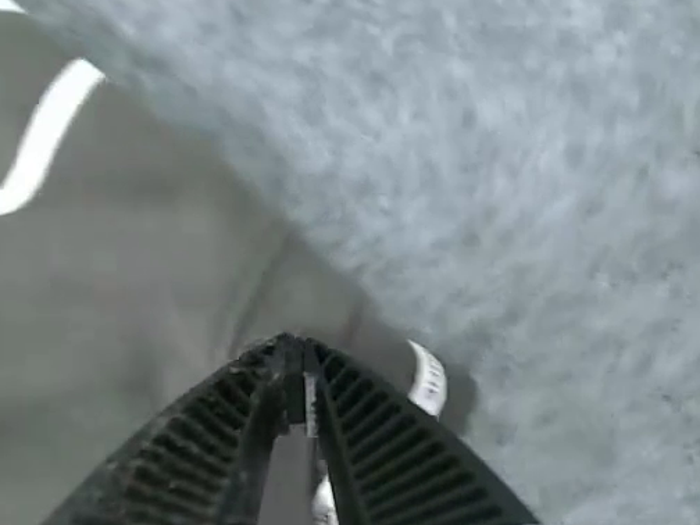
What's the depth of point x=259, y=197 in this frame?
5.4 in
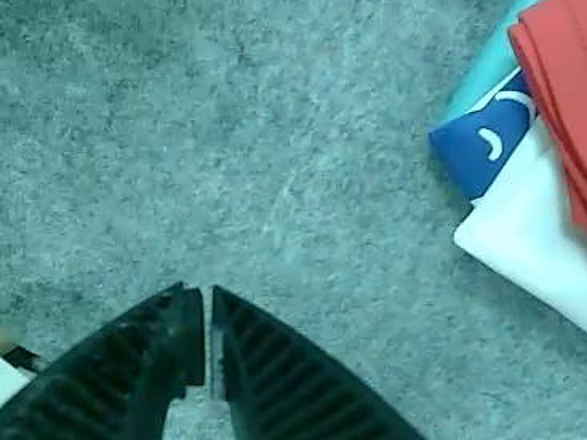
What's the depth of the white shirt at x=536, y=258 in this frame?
8.7 in
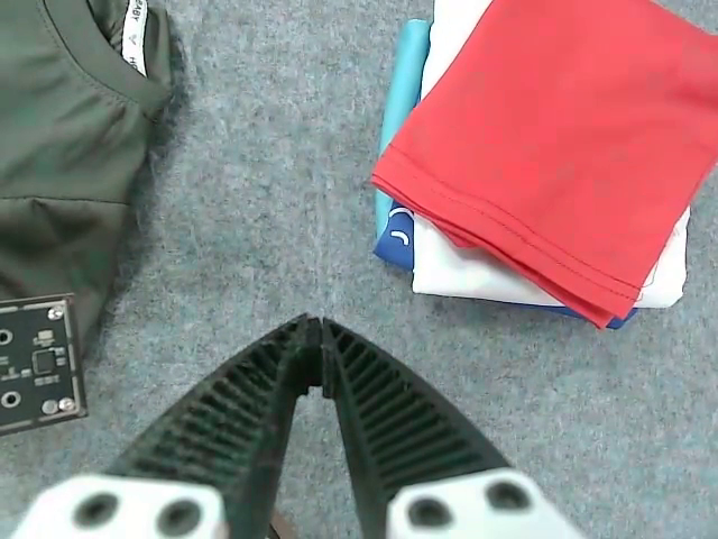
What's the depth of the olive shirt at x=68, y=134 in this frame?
10.2 in
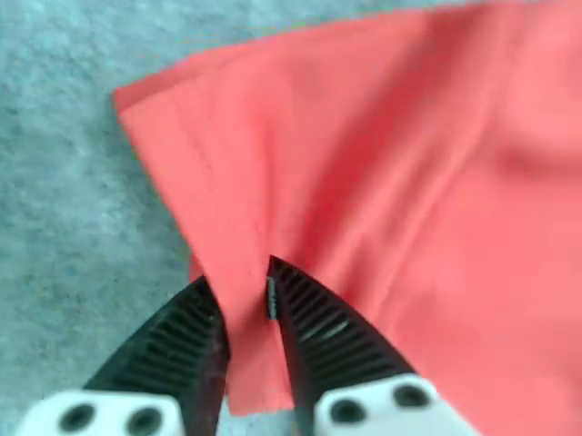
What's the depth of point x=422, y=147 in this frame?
5.1 in
